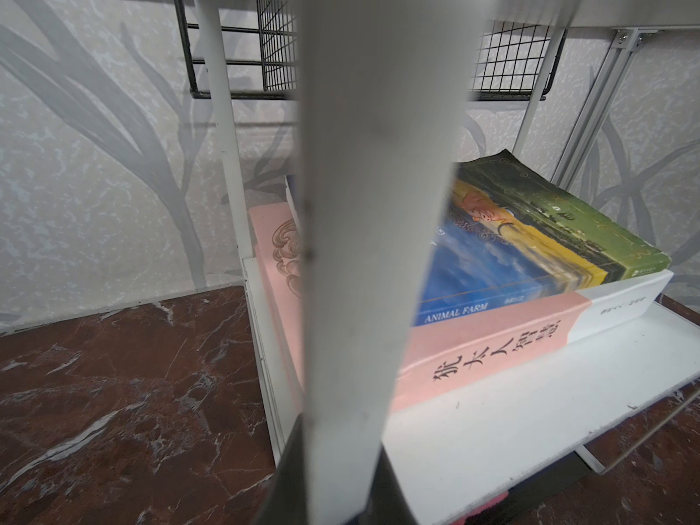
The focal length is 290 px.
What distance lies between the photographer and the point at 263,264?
0.599 ft

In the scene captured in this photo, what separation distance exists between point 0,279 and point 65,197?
0.143 m

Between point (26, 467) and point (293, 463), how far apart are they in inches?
14.86

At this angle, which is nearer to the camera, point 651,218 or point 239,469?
point 239,469

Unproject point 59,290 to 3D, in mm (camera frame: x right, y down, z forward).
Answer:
(-423, 38, 401)

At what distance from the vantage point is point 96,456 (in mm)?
272

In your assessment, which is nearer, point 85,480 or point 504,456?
point 504,456

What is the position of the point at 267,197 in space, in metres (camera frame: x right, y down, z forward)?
(-0.135, -0.098, 0.468)

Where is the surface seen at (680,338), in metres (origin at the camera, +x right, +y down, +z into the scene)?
(0.222, 0.048, 0.212)

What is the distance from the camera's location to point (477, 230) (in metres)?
0.193

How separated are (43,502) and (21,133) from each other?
353 mm

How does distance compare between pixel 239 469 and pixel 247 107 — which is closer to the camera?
pixel 239 469

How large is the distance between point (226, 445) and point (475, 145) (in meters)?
0.616

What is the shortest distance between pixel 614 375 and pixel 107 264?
1.861ft

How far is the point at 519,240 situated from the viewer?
189mm

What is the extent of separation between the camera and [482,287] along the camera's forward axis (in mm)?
153

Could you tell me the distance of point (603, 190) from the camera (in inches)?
26.39

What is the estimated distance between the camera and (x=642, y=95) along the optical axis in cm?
58.6

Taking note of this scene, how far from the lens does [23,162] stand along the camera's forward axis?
0.318 metres

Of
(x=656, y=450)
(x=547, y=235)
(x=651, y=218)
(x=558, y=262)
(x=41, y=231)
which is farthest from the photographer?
(x=651, y=218)

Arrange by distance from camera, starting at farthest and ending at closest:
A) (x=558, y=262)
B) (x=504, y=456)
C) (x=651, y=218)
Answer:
(x=651, y=218) > (x=558, y=262) > (x=504, y=456)

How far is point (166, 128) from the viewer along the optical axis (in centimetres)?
36.5

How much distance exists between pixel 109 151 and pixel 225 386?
30.8 cm
